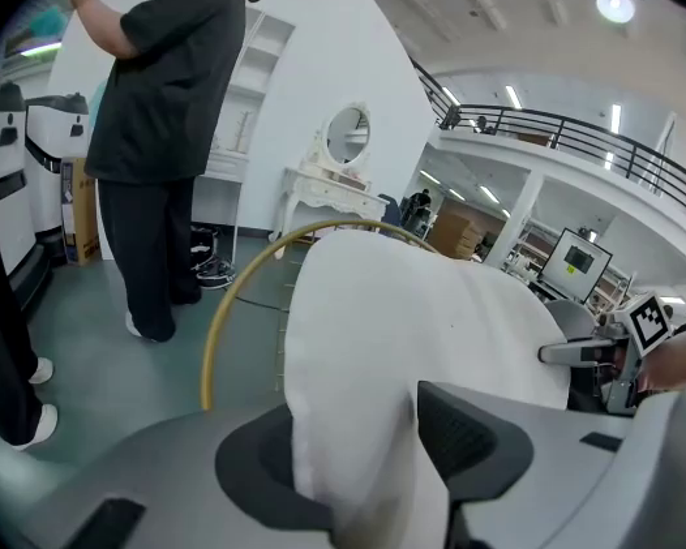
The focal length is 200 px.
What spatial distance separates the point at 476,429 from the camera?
0.061m

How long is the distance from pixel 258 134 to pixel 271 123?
14.8cm

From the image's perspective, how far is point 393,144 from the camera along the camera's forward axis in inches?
78.24

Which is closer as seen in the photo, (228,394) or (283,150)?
(228,394)

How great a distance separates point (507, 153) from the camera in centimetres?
241.0

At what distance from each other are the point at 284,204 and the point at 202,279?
3.436ft

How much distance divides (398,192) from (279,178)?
4.745 ft

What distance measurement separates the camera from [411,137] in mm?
2022

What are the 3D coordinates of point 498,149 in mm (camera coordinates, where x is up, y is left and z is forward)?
(2315, -2671, 2533)

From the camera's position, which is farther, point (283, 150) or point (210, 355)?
point (283, 150)

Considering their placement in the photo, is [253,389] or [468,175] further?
[468,175]

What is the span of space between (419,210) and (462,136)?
2.090m

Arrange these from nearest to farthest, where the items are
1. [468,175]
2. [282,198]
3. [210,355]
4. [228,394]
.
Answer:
1. [210,355]
2. [228,394]
3. [282,198]
4. [468,175]

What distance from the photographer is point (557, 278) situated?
92.7cm

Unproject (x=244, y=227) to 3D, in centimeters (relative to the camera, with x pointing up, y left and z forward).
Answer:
(45.5, 95.8, 184.0)

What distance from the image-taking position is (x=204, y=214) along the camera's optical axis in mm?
1619

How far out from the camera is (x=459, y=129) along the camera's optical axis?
3.712m

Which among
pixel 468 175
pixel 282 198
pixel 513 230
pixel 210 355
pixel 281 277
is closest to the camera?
pixel 210 355

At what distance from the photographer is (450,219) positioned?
3.596 meters

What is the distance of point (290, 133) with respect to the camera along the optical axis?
1561 millimetres

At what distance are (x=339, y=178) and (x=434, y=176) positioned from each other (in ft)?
16.442

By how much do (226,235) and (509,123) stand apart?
5056 millimetres

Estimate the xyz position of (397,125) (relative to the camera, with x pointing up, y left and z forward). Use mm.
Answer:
(1691, -552, 1881)
